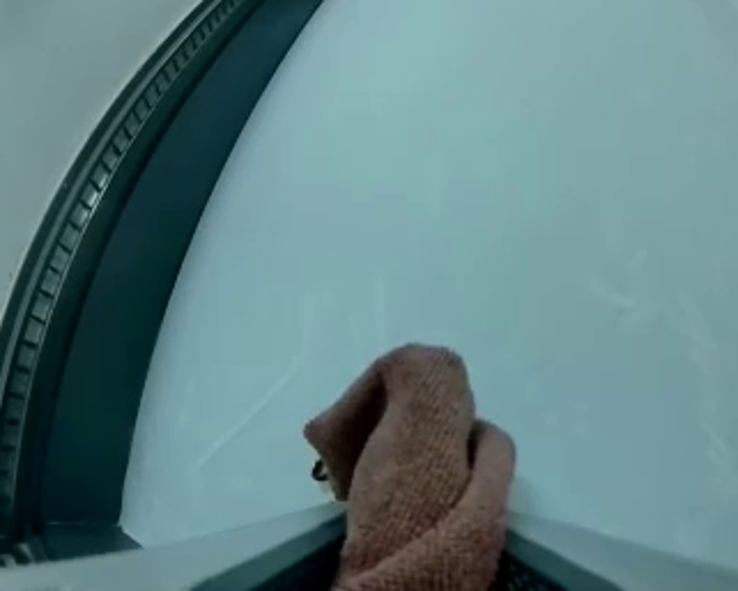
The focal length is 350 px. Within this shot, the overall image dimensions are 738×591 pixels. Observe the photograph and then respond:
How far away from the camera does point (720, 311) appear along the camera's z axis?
82 mm

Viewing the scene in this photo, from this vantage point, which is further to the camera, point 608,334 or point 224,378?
point 224,378

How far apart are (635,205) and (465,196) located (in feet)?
0.240

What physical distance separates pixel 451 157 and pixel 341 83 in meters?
0.146

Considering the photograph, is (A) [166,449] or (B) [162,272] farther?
(B) [162,272]

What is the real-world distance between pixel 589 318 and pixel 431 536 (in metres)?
0.088

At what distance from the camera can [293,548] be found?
0.223ft

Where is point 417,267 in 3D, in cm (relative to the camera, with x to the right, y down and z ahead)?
(2.1, -1.2, 15.0)

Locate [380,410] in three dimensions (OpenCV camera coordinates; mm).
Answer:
(3, 33, 97)

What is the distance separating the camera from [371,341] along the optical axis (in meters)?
0.147

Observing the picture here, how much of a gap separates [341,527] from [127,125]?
0.279 metres

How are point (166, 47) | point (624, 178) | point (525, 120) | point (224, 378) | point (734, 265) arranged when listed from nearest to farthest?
point (734, 265) < point (624, 178) < point (525, 120) < point (224, 378) < point (166, 47)

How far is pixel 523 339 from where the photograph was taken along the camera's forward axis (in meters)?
0.115

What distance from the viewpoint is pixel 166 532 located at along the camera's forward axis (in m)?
0.164

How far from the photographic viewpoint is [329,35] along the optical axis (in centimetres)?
31.9

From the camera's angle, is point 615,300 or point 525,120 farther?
point 525,120

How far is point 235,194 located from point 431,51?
17.6 cm

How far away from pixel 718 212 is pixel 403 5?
1.062 feet

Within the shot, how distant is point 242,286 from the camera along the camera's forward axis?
0.207 metres

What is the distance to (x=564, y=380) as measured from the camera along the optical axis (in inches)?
4.01

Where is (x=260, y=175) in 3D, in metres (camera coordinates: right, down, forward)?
(-0.080, -0.088, 0.249)

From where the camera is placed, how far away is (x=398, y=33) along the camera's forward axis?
0.843ft

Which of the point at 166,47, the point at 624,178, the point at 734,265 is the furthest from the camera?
the point at 166,47
